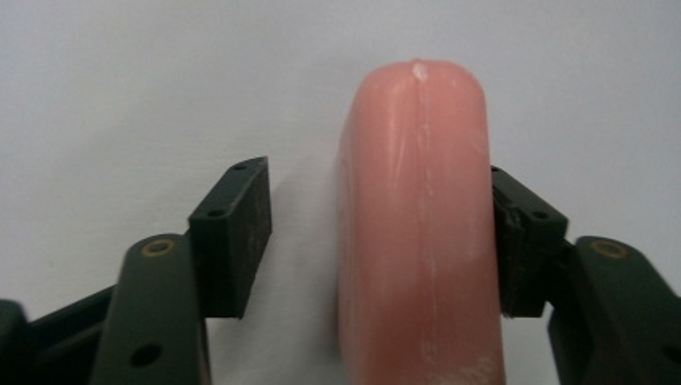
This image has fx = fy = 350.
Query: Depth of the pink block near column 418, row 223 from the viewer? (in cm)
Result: 6.9 cm
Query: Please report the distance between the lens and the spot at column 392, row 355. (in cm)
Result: 6.7 cm
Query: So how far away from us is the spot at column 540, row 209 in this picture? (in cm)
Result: 7.2 cm
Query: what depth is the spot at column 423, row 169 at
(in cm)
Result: 7.1 cm
